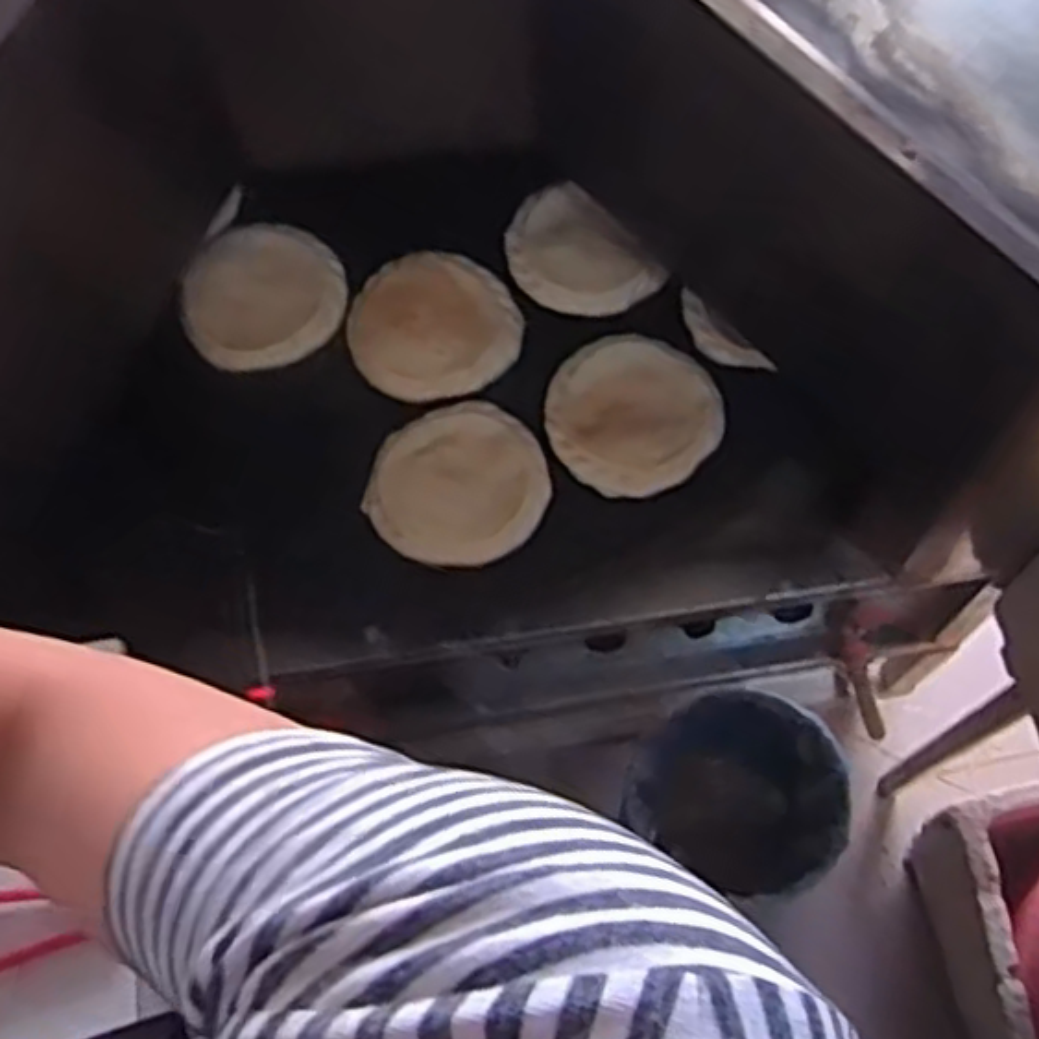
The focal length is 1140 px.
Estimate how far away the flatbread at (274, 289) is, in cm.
92.4
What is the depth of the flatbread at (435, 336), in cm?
91.3
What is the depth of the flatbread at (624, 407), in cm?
89.6
